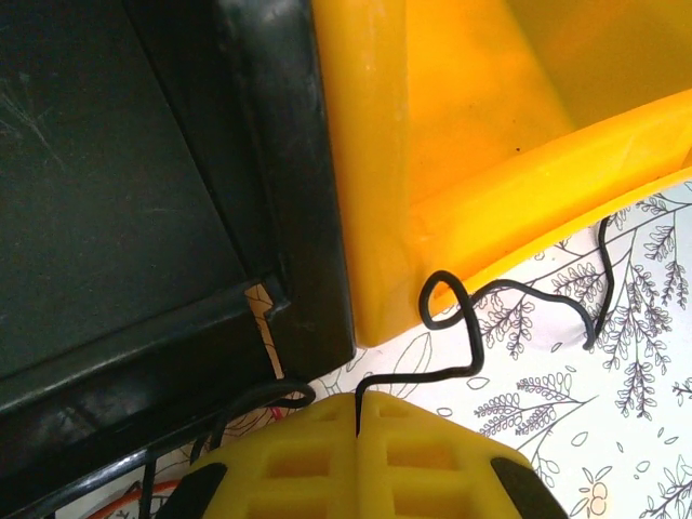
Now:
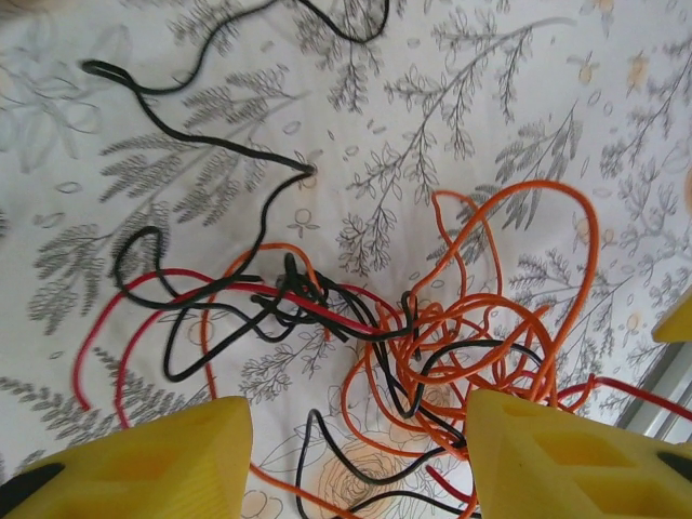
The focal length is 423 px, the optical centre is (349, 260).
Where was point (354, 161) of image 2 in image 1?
[645, 479]
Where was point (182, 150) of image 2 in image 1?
hidden
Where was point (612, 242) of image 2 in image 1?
out of view
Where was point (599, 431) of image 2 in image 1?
on the gripper
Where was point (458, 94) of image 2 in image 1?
out of view
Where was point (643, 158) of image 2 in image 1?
out of view
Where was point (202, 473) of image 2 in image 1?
on the gripper
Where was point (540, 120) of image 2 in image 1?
out of view
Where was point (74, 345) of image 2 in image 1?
out of view
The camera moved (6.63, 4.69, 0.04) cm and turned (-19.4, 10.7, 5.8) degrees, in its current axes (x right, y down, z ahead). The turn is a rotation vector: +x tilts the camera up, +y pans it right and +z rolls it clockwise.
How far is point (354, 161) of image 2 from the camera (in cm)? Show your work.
In image 1: (645, 479)
Lens distortion: small
With the camera's turn undone = (645, 479) rotated by (19.4, -10.7, -5.8) degrees = (530, 286)
Disparity in x = 530 − 354 = 176 px
Pixels from centre = 530 − 349 = 181 px
Depth = (focal length × move right − pixels from centre × move ahead) / disparity = (423 × 6.63 − 181 × 0.04) / 176 = (2804.49 − 7.24) / 176 = 2797.25 / 176 = 15.9 cm
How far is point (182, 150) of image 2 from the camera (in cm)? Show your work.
In image 1: hidden, so can't triangulate
Estimated depth ≈ 13.2 cm
